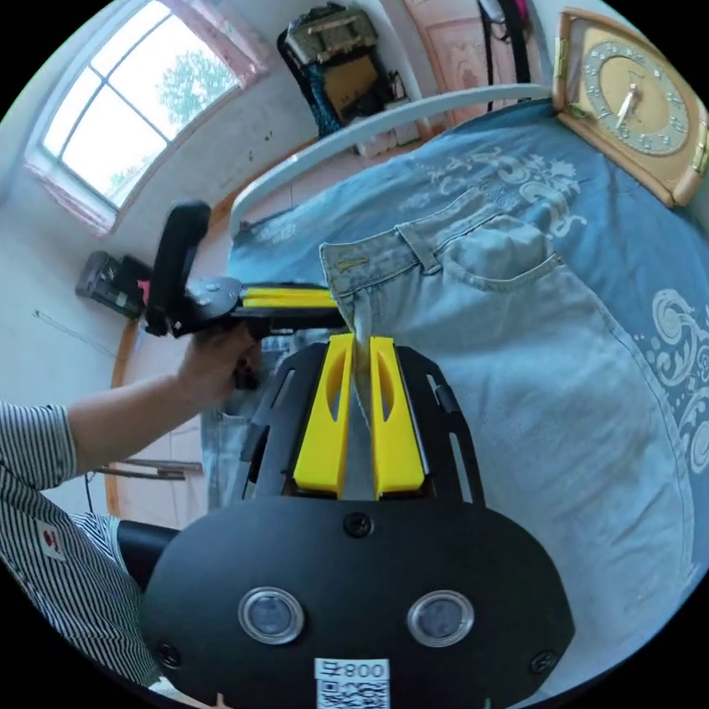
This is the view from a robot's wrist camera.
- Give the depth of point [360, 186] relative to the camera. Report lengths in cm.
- 36.5 cm
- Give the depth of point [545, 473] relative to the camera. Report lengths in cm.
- 14.8 cm
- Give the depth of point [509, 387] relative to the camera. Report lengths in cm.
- 17.3 cm
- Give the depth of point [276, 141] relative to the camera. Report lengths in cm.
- 161.6 cm
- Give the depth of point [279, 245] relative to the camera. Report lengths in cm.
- 39.4 cm
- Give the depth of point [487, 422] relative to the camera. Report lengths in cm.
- 17.6 cm
